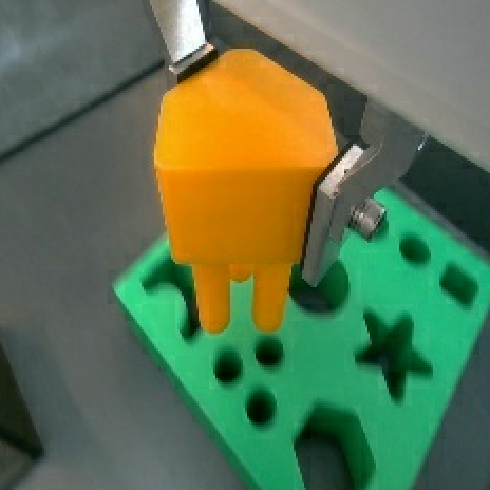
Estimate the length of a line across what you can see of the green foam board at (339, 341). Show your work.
Real size: about 24.3 cm
Edge pixels: (212, 434), (465, 250)
Apparent size = sqrt((465 - 212)^2 + (434 - 250)^2) = 313 px
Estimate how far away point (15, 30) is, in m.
0.401
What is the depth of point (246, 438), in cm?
21.8
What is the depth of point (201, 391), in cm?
23.1
